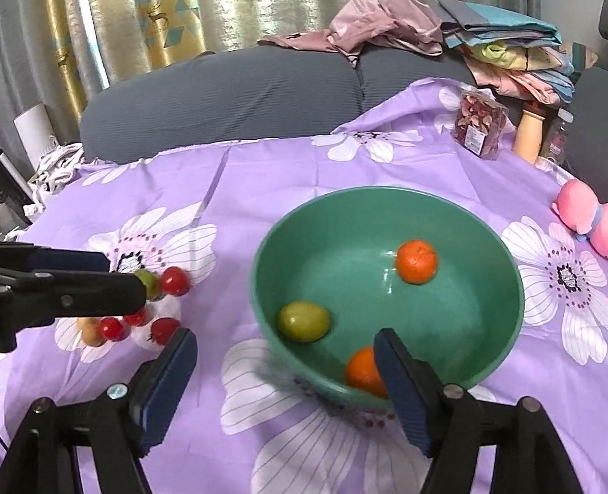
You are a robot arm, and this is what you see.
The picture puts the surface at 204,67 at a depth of 57.7cm.
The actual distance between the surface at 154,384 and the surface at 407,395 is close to 7.8cm.
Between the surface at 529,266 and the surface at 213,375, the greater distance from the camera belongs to the surface at 529,266.
